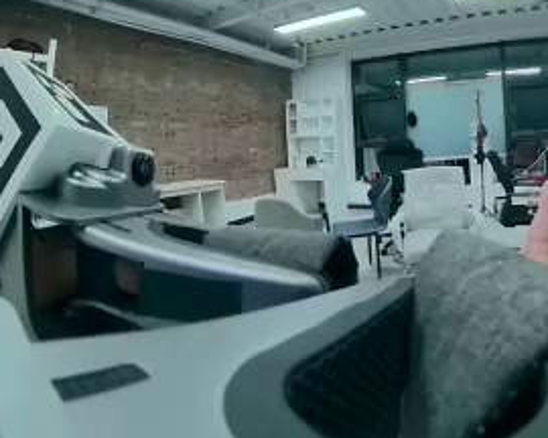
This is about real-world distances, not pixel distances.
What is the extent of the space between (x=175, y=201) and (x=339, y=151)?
8.233 ft

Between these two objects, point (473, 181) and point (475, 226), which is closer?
point (475, 226)

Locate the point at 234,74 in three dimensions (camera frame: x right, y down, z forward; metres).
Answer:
(-0.717, -2.094, 4.554)

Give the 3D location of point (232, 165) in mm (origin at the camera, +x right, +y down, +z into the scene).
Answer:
(-631, -770, 4830)

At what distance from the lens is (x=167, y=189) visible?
12.092 ft

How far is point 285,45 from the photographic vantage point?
187.88 inches

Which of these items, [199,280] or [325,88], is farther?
[325,88]

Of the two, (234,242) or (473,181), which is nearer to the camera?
(234,242)

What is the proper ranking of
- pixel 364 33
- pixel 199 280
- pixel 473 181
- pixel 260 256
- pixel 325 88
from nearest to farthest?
pixel 199 280
pixel 260 256
pixel 473 181
pixel 364 33
pixel 325 88

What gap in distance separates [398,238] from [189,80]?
3506 millimetres

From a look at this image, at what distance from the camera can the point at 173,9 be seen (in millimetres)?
3710

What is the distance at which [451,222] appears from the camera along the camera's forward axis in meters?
1.97

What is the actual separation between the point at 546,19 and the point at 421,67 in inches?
84.51

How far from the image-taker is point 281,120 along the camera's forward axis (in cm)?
535.6

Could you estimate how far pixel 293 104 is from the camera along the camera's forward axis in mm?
5180

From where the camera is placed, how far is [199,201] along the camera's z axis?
12.778 ft

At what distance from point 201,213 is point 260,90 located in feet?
7.50

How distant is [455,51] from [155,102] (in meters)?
4.32

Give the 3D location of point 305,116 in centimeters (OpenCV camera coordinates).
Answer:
(44.8, -168.0, 505.9)

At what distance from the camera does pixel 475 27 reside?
3.04m

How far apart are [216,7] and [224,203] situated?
250.4 cm

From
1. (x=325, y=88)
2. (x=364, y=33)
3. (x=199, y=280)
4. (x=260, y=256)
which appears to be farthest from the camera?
(x=325, y=88)

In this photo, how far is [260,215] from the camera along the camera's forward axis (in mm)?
2234
